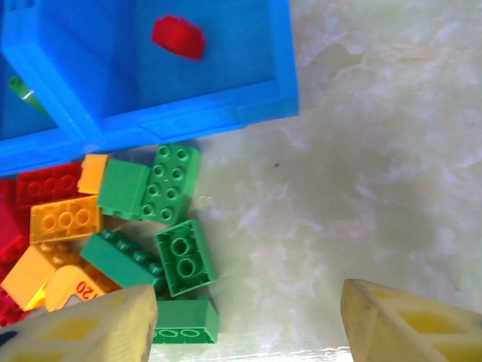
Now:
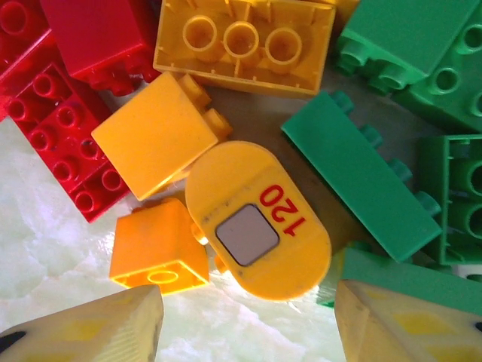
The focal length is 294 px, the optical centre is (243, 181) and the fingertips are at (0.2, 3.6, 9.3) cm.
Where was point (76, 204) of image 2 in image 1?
out of view
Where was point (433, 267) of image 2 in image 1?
[170, 299]
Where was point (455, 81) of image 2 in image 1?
[150, 210]
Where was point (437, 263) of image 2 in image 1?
[170, 296]
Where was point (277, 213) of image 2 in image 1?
[85, 294]
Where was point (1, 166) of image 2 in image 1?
out of view
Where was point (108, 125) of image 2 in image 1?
[7, 277]
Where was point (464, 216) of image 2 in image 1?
[176, 267]
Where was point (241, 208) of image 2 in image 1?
[69, 298]
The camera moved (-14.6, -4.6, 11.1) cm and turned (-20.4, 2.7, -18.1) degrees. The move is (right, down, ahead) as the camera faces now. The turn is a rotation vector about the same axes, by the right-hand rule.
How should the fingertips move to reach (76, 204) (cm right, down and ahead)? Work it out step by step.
Same point in image 1: out of view, so can't triangulate
Depth by eye: about 12.6 cm
Right of the camera = (x - centre x) * depth / focal length = (76 - 243) * 12.6 / 294 = -7.2 cm
Down from the camera = (y - centre y) * depth / focal length = (204 - 181) * 12.6 / 294 = 1.0 cm
From the fingertips = (right, down, depth) - fingertips = (-7.2, 1.0, 12.6) - (0.2, 3.6, 9.3) = (-7.4, -2.6, 3.3) cm
Between the fingers? no
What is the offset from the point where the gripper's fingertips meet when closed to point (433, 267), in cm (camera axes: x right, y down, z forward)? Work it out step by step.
Same point in image 1: (170, 299)
Lens distortion: small
With the camera's turn undone = (170, 299) rotated by (20.4, -2.7, 18.1) degrees = (144, 162)
Shift in x = 144 - 433 = -289 px
Pixels from centre = 144 - 243 = -99 px
Depth = (focal length * move right - pixels from centre * move ahead) / shift = (294 * (-14.6) - (-99) * 11.1) / (-289) = (-4292.4 - (-1098.9)) / (-289) = -3193.5 / (-289) = 11.1 cm
Right of the camera = (x - centre x) * depth / focal length = (433 - 243) * 11.1 / 294 = 7.2 cm
Down from the camera = (y - centre y) * depth / focal length = (267 - 181) * 11.1 / 294 = 3.2 cm
From the fingertips = (right, down, depth) - fingertips = (7.2, 3.2, 11.1) - (0.2, 3.6, 9.3) = (7.0, -0.4, 1.8) cm
Between the fingers? no
